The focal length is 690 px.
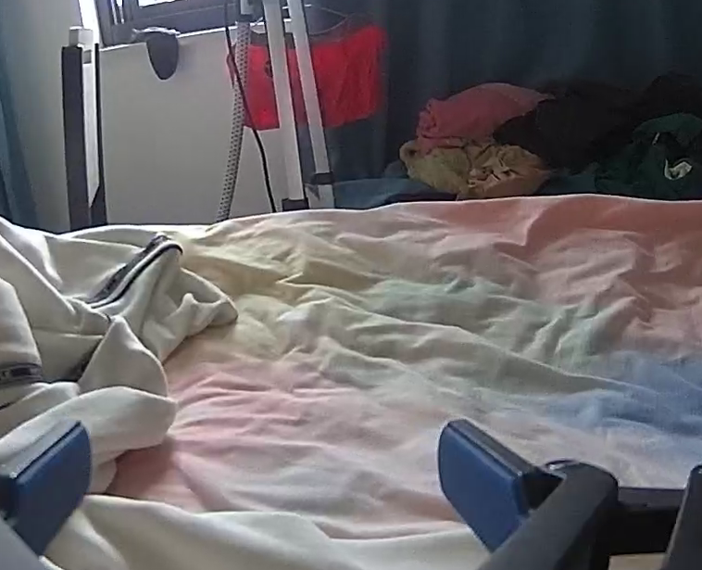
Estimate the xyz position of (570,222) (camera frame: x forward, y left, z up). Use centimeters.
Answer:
(68.7, -22.9, 6.3)

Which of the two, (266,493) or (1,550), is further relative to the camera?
(266,493)

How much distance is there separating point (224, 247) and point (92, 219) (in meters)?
0.570

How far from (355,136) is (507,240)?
3.439 feet

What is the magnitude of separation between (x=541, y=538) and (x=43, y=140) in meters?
2.079

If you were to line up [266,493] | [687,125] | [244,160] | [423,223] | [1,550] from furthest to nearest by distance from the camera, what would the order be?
[244,160] → [687,125] → [423,223] → [266,493] → [1,550]

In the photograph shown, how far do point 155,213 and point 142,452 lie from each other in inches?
61.46

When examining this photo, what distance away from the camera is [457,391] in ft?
1.656

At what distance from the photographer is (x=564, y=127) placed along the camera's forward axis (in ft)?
4.519

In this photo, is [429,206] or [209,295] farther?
[429,206]

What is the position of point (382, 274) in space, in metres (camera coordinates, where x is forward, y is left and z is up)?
(0.666, -0.031, 0.010)

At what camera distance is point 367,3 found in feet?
5.223

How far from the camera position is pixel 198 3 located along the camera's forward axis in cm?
178.3

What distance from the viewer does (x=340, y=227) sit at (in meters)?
0.742

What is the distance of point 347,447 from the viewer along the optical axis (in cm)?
45.4

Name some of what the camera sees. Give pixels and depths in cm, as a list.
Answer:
- pastel bedsheet (532,324): 56.9 cm

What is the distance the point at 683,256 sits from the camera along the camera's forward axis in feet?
2.067

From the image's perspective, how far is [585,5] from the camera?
5.105 feet
